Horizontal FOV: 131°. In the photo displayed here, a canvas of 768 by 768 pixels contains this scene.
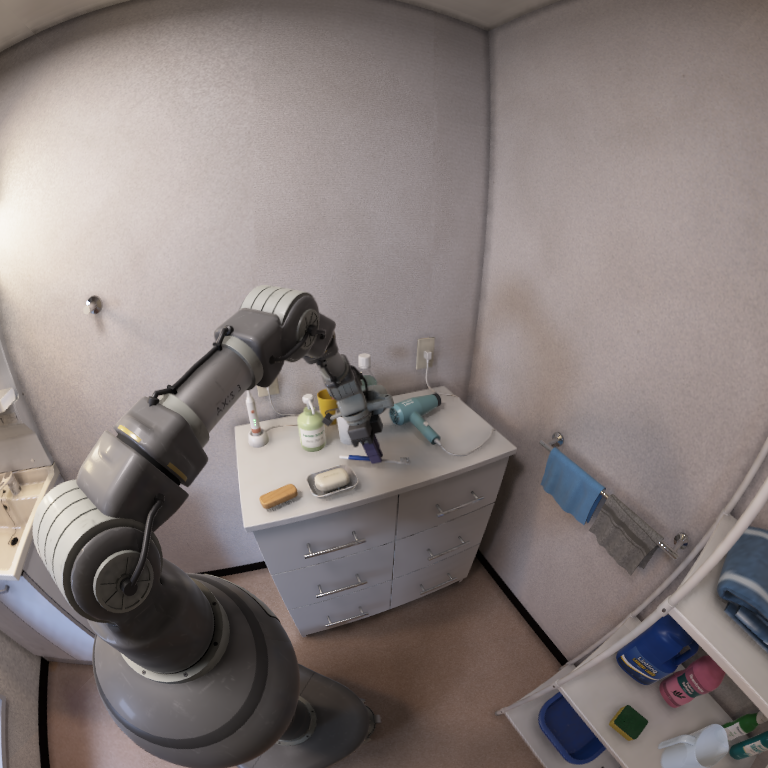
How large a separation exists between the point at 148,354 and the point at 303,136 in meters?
0.771

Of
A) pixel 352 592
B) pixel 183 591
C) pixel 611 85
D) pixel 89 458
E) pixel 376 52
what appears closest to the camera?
pixel 89 458

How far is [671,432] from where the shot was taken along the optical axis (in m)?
0.594

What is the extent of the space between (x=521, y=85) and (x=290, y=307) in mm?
1080

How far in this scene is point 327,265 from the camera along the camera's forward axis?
0.947 meters

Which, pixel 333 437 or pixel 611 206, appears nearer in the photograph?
pixel 611 206

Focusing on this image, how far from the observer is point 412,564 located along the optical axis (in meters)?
1.067

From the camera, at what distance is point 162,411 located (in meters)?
0.270

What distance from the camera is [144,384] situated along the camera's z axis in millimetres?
858

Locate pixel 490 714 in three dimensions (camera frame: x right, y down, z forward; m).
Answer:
(0.404, 1.253, 0.788)

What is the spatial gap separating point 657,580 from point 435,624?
935 mm

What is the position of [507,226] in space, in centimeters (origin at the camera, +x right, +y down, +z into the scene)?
(41.5, -53.0, 99.5)

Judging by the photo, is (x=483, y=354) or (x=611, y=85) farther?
(x=483, y=354)

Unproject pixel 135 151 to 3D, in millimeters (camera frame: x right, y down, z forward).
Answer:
(-659, -617, 566)

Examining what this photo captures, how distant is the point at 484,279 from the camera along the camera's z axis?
1.171 m

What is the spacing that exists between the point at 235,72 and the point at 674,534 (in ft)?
5.523

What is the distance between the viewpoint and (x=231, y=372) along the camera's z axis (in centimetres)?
34.3

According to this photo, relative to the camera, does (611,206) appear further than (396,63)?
No

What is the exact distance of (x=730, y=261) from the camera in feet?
1.269

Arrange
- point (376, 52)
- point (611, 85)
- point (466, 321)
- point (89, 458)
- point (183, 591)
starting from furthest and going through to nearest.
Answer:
point (466, 321) → point (376, 52) → point (611, 85) → point (183, 591) → point (89, 458)

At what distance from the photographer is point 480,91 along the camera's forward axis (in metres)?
0.831

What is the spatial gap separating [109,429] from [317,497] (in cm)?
76.8

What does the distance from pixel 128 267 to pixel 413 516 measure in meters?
1.083
